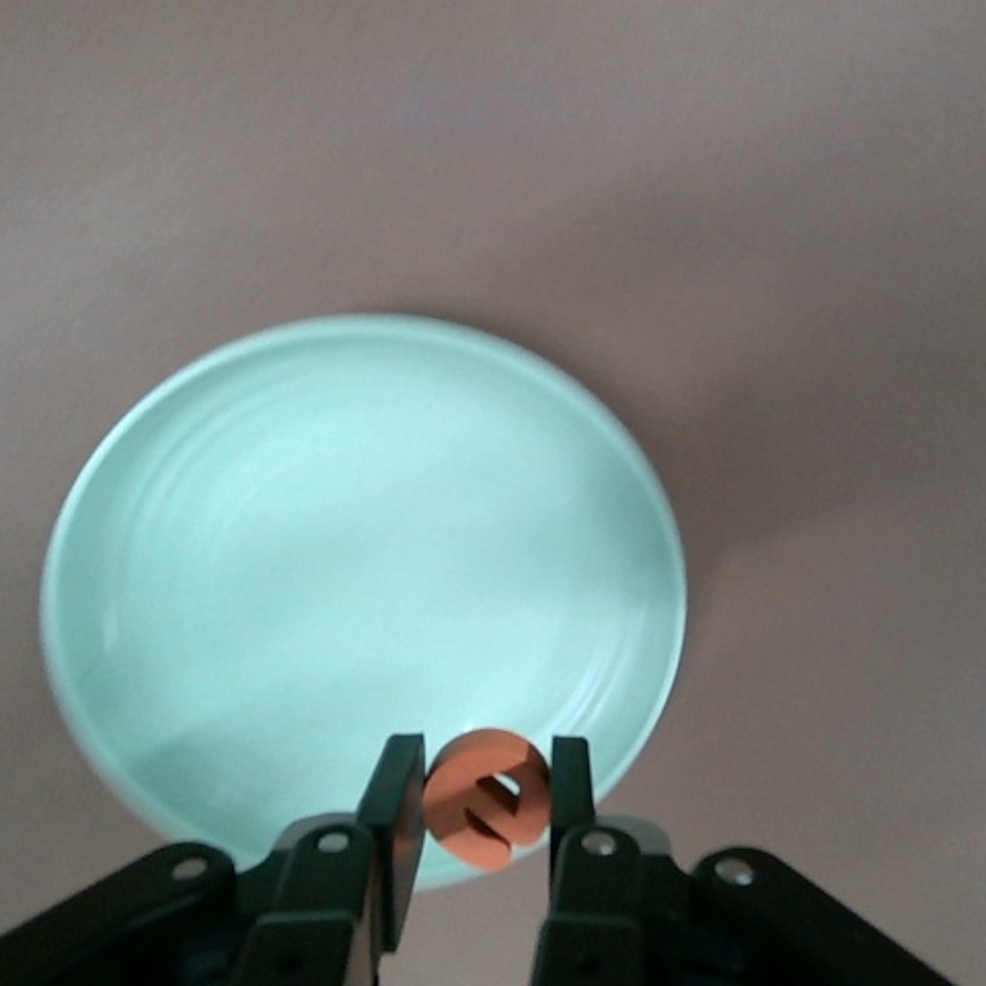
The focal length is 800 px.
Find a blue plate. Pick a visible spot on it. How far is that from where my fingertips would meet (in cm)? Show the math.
Where the fingertips would meet: pixel (491, 785), depth ≈ 16.4 cm
Blue plate: pixel (362, 528), depth ≈ 26.3 cm
Forward = object depth - fingertip depth = 26.3 - 16.4 = 9.9 cm
Right of the fingertips ≈ -4.9 cm
Down from the fingertips ≈ -4.9 cm
Total distance = √(forward² + right² + down²) = √(9.9² + (-4.9)² + (-4.9)²) = 12.1 cm
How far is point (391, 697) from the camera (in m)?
0.28
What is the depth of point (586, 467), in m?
0.26
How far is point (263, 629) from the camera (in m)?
0.27
